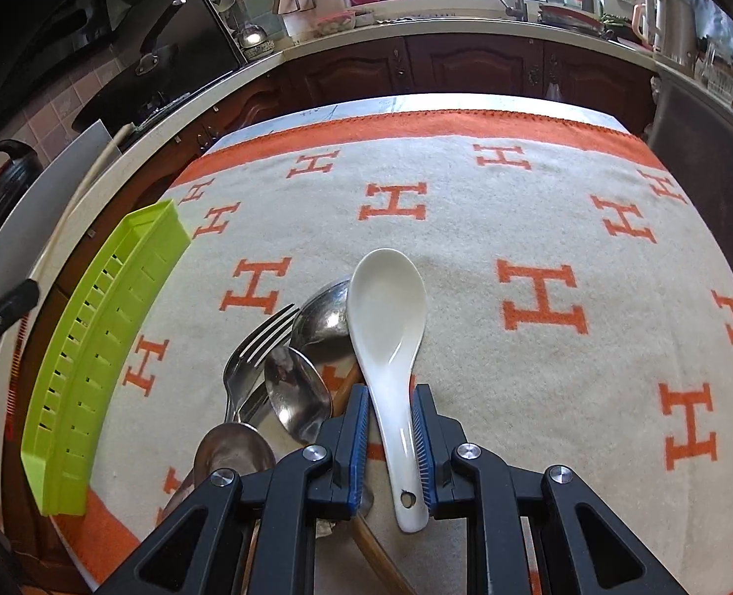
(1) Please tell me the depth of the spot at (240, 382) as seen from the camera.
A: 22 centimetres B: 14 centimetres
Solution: B
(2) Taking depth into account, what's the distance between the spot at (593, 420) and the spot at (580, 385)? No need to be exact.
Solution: 2 centimetres
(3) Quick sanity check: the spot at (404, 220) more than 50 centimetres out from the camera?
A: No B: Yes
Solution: A
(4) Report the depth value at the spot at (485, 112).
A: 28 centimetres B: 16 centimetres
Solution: A
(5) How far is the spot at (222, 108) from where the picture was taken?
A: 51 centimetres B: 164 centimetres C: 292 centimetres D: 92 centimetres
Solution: A
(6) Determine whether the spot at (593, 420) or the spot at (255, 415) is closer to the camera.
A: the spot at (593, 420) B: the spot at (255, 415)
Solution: A
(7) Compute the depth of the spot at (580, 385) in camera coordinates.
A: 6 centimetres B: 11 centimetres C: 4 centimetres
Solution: B
